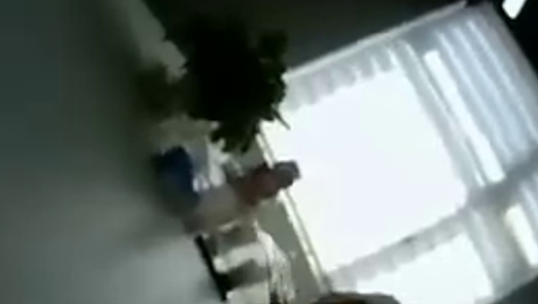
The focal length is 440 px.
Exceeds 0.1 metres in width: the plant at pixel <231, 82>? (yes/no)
yes
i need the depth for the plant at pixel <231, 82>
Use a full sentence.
The plant at pixel <231, 82> has a depth from the camera of 1.089 metres.
